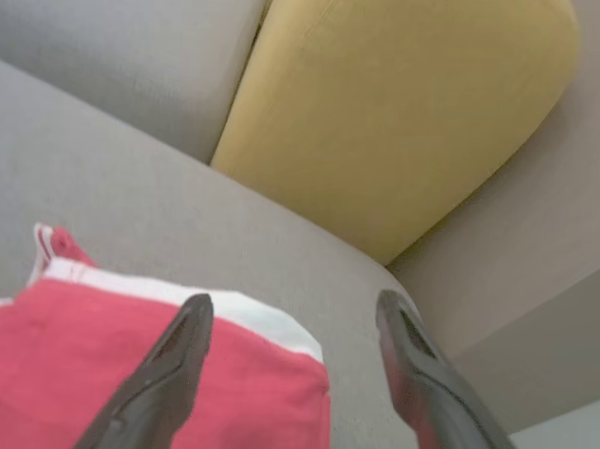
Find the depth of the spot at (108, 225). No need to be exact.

30 cm, roughly.

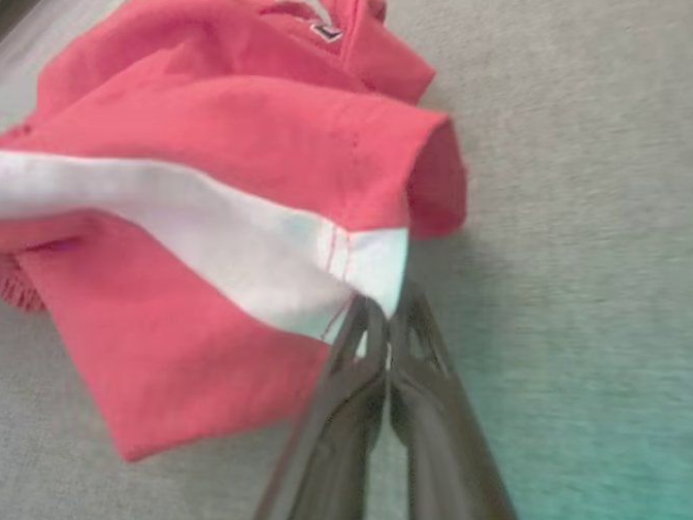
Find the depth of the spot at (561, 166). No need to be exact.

15 cm, roughly.

